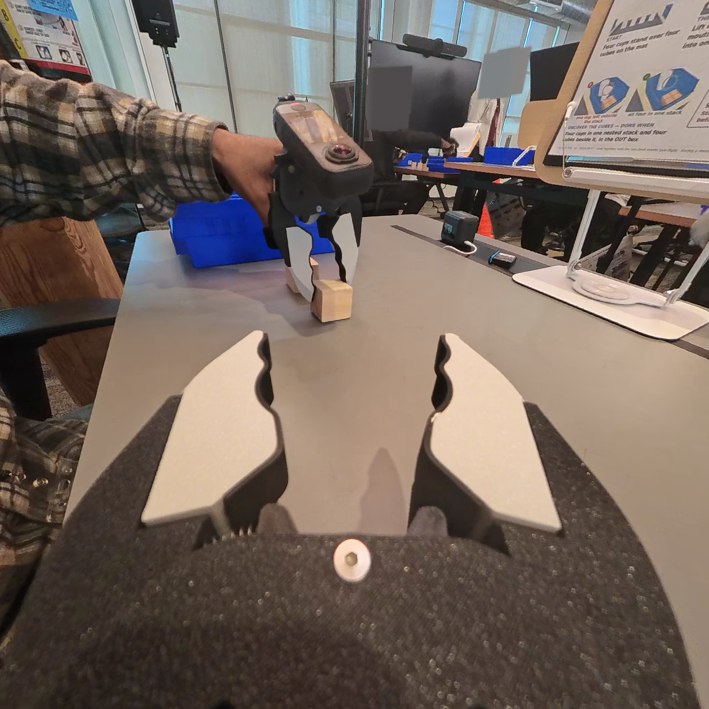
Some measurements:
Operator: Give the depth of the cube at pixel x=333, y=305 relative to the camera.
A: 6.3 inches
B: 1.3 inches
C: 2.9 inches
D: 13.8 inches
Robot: D
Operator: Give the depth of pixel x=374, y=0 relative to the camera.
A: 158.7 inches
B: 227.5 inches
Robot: A
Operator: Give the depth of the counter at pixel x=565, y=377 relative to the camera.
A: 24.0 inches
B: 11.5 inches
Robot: B
